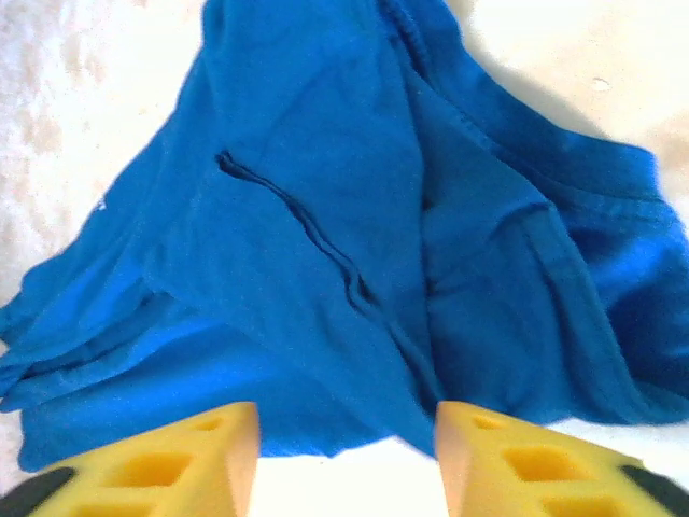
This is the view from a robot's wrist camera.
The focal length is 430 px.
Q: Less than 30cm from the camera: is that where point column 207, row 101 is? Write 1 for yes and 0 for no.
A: 1
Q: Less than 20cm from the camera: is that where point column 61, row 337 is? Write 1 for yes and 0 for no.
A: 0
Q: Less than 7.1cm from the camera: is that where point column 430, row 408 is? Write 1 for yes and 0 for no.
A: 0
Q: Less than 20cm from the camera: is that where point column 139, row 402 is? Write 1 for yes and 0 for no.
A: 0
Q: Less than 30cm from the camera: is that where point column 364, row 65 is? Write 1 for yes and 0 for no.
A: 1
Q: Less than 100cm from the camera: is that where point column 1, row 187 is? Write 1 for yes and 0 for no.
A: 1
